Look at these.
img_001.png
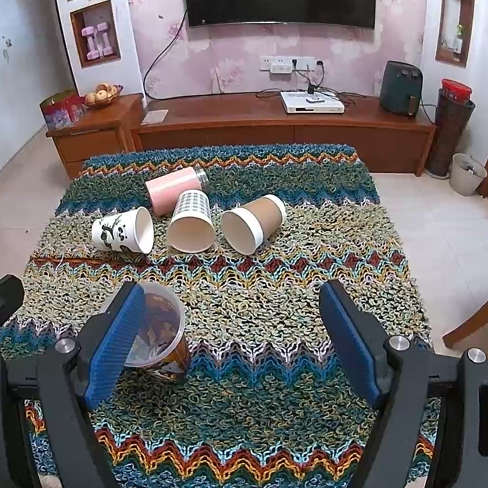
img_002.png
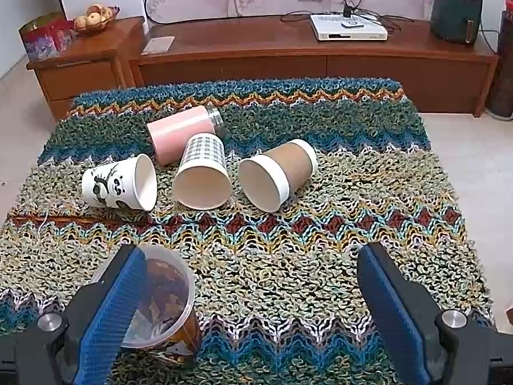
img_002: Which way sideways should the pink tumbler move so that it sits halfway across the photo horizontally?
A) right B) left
A
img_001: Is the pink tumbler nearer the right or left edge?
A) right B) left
B
